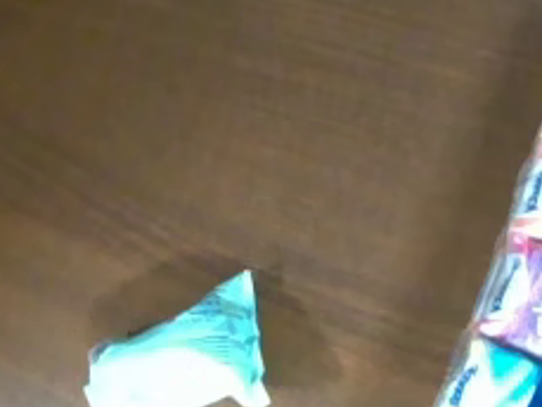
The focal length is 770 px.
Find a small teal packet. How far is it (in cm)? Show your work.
Pixel: (188, 363)
Endpoints: (91, 402), (259, 337)
Span in pixels = √((259 − 91)² + (402 − 337)²) = 180 px
Real span ≈ 10.6 cm
Depth = focal length × real span ÷ span in pixels = 770 × 10.6 ÷ 180 = 45.3 cm
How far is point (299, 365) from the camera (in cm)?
45.9
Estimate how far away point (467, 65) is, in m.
0.471
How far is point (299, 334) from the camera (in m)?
0.463
